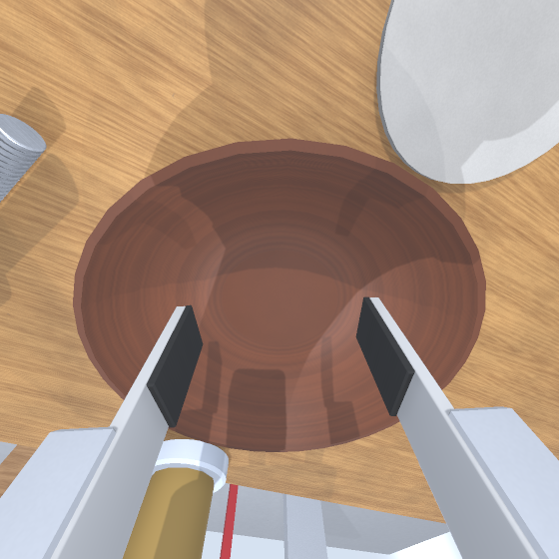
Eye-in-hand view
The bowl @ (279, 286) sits 5.7 in from the camera.
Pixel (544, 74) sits 3.7 in from the camera.
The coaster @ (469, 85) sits 3.8 in from the camera.
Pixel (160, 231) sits 3.9 in from the camera.
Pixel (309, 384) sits 6.7 in from the camera.
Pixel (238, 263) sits 5.3 in from the camera.
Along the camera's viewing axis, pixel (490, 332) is 6.7 in out.
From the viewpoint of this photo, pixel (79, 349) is 6.9 in away.
